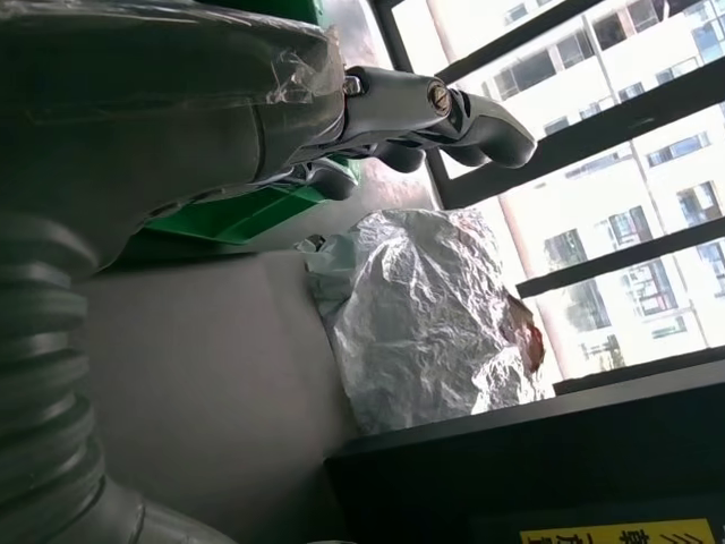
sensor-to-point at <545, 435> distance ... 26.1 cm
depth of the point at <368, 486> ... 32.8 cm
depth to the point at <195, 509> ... 25.7 cm
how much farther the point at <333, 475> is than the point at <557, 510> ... 8.5 cm
